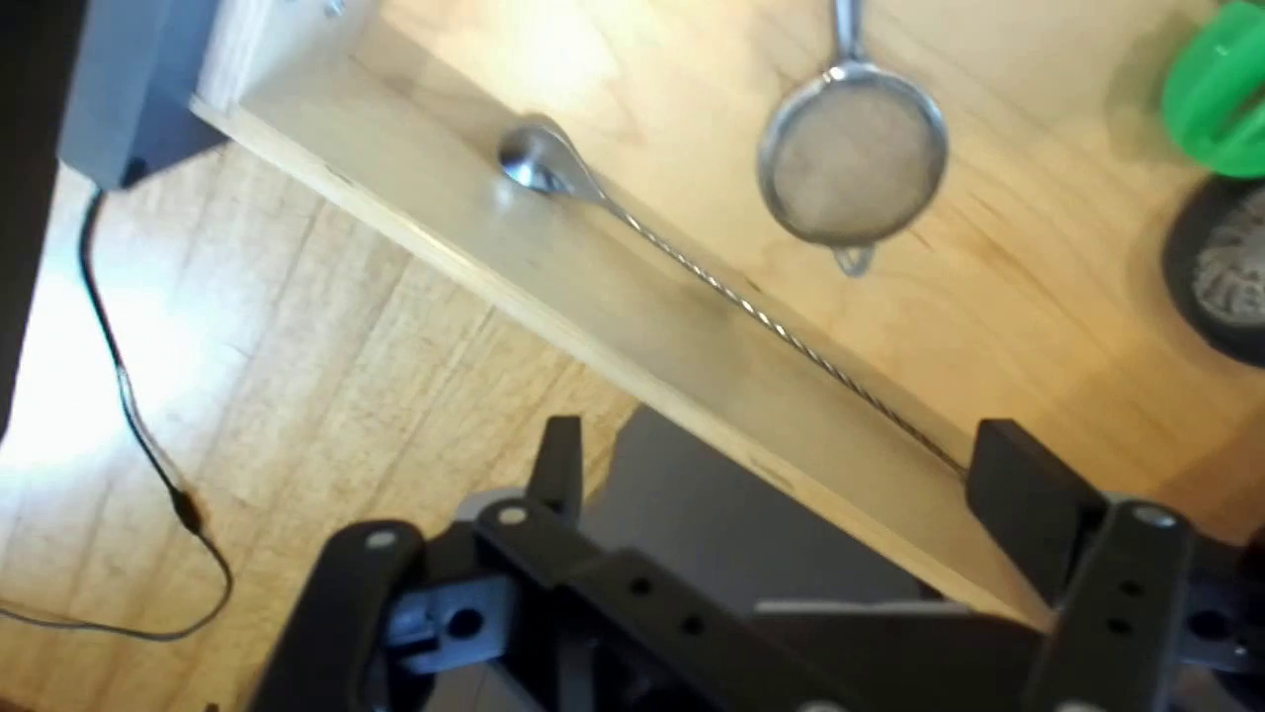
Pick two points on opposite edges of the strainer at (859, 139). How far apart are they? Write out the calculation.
True size: about 7.5 cm
Edge pixels: (785, 100), (940, 183)
Size in the image = sqrt((940 - 785)^2 + (183 - 100)^2) = 176 px
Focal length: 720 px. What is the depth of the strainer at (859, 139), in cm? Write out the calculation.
Depth = focal length * true size / size in the image = 720 * 7.5 / 176 = 30.7 cm
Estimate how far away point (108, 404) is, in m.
1.25
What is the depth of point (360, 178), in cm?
24.9
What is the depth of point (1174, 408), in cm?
35.6
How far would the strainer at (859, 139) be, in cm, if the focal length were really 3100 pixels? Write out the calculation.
Depth = focal length * true size / size in the image = 3100 * 7.5 / 176 = 132.1 cm
